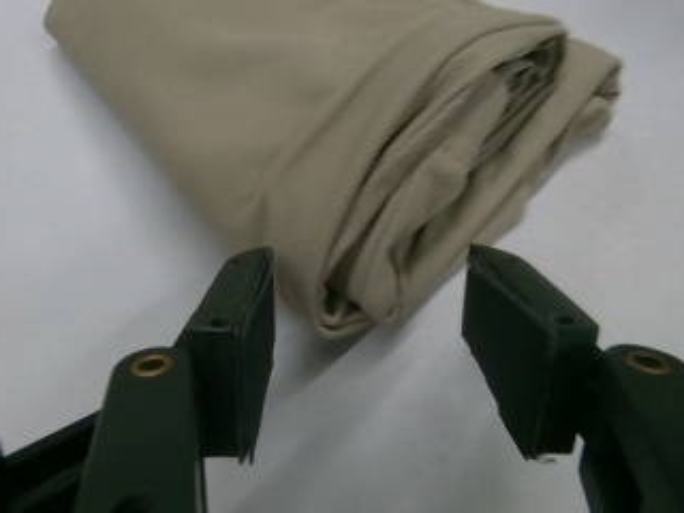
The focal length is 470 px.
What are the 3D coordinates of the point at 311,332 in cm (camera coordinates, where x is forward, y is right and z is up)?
(12.8, -0.9, -2.1)

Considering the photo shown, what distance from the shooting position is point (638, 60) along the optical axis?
0.195m

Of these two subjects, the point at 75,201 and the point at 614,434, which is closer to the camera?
the point at 614,434

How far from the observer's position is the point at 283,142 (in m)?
0.115

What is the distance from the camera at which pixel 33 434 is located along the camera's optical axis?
11.1 centimetres

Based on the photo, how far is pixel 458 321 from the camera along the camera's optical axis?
132mm

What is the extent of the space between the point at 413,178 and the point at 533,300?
42 millimetres

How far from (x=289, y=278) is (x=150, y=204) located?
0.069 metres

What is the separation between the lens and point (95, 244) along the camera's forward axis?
0.461 ft

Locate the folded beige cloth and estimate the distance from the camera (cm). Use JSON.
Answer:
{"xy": [351, 161], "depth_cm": 10.4}

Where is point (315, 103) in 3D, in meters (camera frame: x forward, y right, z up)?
(0.119, -0.007, 0.039)

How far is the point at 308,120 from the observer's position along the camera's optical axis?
11.2 cm

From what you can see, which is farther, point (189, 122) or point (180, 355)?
point (189, 122)

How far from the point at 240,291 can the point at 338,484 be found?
0.060 m

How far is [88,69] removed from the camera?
15.7cm

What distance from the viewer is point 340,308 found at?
0.115m

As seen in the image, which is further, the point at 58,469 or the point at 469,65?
the point at 469,65

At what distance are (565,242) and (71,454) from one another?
140mm
